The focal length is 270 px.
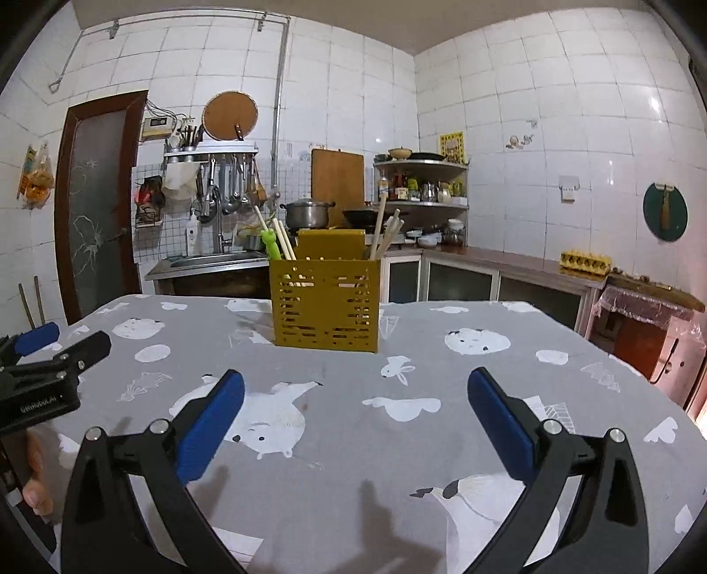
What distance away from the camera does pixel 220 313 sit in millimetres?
489

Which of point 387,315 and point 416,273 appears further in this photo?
point 416,273

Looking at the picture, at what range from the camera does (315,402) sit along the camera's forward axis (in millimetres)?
263

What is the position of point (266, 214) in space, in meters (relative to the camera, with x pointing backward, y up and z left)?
(-1.652, 0.488, 0.571)

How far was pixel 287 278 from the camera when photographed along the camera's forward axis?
1.185 ft

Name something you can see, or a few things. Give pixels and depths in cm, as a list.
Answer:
- yellow slotted utensil holder (325, 304): 36.7 cm
- egg tray (585, 262): 102.2 cm
- green frog-topped utensil (271, 242): 34.9 cm

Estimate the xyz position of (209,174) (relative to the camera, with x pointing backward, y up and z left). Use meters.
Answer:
(-1.344, 0.682, 0.861)

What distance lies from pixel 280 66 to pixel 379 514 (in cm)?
221.6

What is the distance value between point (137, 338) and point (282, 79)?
6.234 feet

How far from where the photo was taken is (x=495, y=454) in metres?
0.178

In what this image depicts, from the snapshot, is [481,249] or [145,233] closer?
[145,233]

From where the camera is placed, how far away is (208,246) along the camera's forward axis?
1488 mm

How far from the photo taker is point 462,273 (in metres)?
1.441

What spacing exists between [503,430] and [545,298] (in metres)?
1.293

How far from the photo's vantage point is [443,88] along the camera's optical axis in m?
1.824

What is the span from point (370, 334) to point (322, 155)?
1.717m

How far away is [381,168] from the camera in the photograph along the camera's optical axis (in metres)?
2.011

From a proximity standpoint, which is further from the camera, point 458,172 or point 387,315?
point 458,172
